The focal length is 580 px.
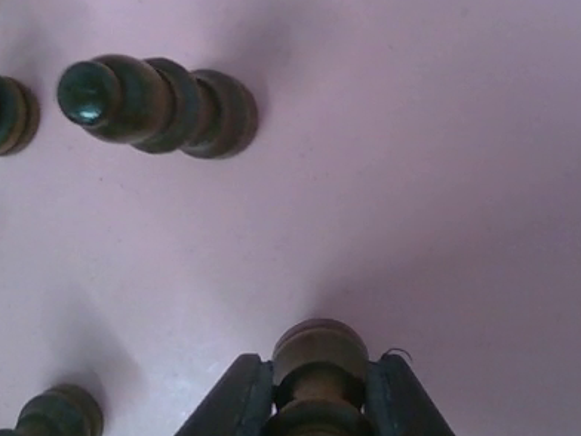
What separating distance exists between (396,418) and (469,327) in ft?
0.127

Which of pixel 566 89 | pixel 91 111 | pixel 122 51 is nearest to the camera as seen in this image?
pixel 91 111

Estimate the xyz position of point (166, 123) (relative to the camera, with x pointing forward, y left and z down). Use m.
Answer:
(0.083, 0.018, -0.013)

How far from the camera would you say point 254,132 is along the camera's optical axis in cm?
11.0

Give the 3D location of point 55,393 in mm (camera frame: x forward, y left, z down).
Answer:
(122, 48, 36)

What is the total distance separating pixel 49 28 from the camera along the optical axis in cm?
12.1

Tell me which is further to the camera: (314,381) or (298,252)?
(298,252)

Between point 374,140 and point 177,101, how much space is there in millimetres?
38

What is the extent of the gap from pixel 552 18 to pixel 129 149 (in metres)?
0.083

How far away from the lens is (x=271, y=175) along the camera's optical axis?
11.0 cm

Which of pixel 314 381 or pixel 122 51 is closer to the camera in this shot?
pixel 314 381

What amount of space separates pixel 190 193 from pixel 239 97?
0.022 metres

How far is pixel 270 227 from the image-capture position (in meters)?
0.111

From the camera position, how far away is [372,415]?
7.1 cm

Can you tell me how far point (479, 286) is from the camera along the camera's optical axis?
3.99 inches

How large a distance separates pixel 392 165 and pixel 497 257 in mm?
24

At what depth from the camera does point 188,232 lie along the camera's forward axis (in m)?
0.116

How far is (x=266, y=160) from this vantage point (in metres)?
0.111

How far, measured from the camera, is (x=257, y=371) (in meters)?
0.083

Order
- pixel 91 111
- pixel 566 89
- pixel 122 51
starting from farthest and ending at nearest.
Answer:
pixel 122 51 → pixel 566 89 → pixel 91 111

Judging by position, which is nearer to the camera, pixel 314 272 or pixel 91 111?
pixel 91 111

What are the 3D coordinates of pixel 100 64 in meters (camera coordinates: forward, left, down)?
(0.074, 0.024, -0.020)
